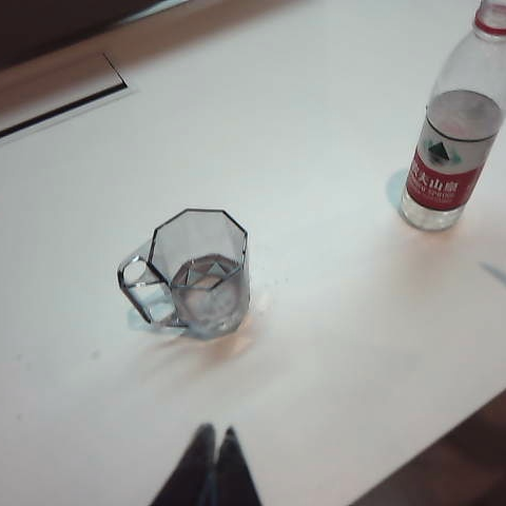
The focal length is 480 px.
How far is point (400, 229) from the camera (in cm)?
51.0
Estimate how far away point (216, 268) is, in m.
0.47
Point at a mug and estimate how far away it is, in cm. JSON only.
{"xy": [195, 273], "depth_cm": 46.5}
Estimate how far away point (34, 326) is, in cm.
46.6
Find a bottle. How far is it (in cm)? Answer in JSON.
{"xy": [459, 120], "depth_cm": 39.1}
